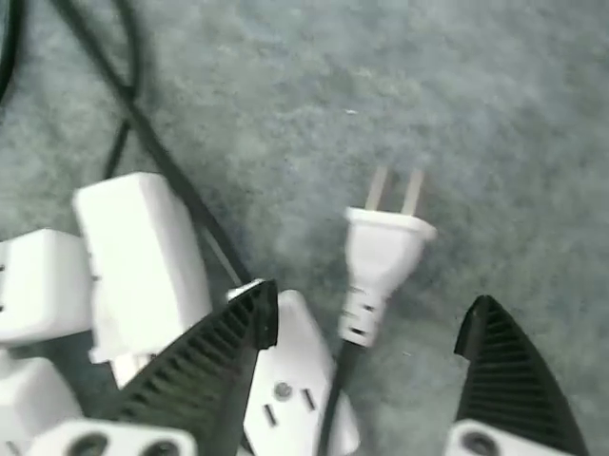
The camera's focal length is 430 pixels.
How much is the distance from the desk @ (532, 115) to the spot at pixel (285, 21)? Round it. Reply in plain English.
The distance from the desk @ (532, 115) to the spot at pixel (285, 21) is 0.08 m.
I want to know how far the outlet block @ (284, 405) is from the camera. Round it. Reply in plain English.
The outlet block @ (284, 405) appears at a camera distance of 0.14 m.
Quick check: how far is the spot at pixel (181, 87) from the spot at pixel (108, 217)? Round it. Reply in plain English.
As the crow flies, the spot at pixel (181, 87) to the spot at pixel (108, 217) is 0.05 m.
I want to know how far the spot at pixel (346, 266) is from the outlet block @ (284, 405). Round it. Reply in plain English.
The 3D distance between the spot at pixel (346, 266) and the outlet block @ (284, 405) comes to 0.05 m.
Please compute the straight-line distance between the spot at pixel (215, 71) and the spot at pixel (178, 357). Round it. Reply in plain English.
A straight line from the spot at pixel (215, 71) to the spot at pixel (178, 357) would be 0.09 m long.
